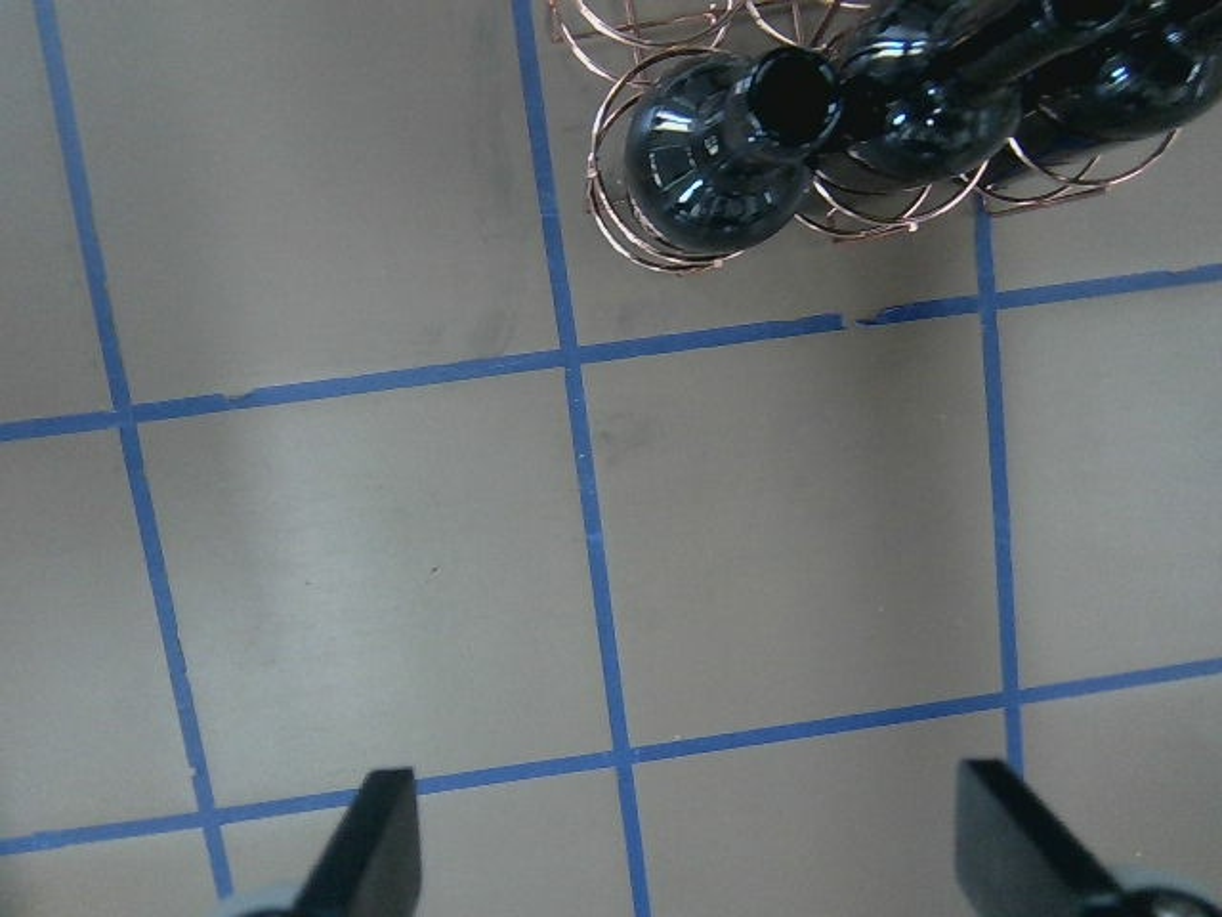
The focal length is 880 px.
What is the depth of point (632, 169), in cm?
32.5
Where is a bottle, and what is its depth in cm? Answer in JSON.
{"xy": [728, 199], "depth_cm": 32.3}
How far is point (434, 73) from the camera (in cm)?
46.0
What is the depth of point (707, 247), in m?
0.351
